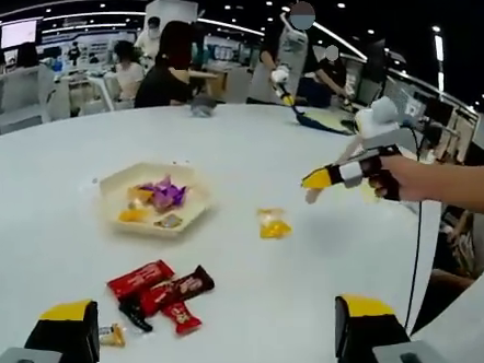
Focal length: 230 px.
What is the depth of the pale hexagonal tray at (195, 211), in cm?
42.2
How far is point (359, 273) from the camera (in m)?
0.32
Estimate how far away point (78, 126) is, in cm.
74.8
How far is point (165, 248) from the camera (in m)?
0.33
